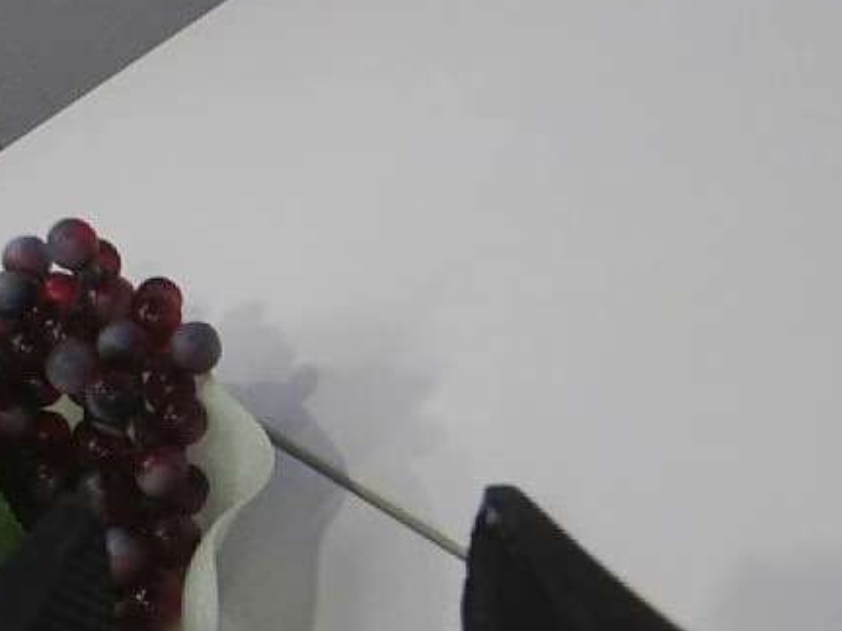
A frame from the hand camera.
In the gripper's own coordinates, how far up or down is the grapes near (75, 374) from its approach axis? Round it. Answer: Down: 0.08 meters
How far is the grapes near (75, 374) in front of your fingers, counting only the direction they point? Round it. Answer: ~0.19 meters
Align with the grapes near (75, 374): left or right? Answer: Left
